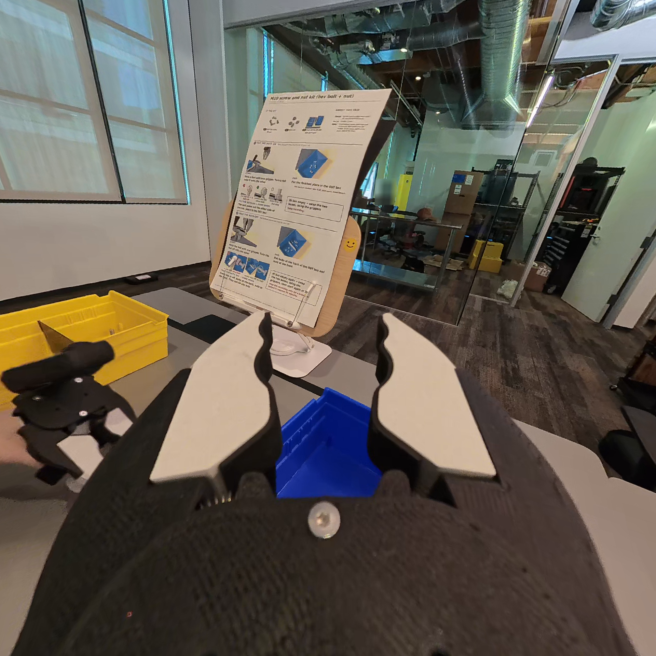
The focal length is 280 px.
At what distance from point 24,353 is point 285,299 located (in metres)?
0.530

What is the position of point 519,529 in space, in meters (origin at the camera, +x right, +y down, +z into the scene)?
(0.037, 0.038, 0.053)

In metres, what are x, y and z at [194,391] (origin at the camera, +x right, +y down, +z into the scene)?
(-0.040, 0.019, 0.083)

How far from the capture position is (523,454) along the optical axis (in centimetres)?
6.6

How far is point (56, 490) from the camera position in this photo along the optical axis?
0.352 metres

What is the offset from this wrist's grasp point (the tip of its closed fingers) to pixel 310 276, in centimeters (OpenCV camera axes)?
(-3.2, -9.1, 38.1)

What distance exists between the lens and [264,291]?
570mm

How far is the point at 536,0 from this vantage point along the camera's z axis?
2658 mm

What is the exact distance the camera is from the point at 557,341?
8.775 ft

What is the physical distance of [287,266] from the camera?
54.8cm

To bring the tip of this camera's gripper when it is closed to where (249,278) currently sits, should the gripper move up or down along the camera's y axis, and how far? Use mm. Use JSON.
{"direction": "up", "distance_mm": 100}

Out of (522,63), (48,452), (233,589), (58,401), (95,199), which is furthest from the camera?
(522,63)

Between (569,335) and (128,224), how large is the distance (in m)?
4.610

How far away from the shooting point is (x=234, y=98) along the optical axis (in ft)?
10.061

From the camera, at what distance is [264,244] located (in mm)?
573

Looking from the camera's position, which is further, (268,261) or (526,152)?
(526,152)

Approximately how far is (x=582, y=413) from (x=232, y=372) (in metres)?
2.358

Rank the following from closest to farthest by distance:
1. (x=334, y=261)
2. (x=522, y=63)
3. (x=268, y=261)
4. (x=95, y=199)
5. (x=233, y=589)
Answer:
(x=233, y=589), (x=334, y=261), (x=268, y=261), (x=95, y=199), (x=522, y=63)

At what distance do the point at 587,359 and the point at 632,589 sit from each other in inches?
111.16

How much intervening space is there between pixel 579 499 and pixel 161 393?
0.604 metres

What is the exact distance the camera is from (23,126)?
2.039 m

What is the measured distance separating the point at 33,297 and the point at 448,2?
446.6 cm

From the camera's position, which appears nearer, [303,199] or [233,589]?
[233,589]

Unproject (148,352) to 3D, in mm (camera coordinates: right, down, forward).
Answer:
(-375, 51, 575)

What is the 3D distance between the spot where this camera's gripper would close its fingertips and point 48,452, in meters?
0.327

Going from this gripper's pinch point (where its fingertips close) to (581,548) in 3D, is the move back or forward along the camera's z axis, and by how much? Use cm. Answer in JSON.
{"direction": "back", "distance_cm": 9.6}
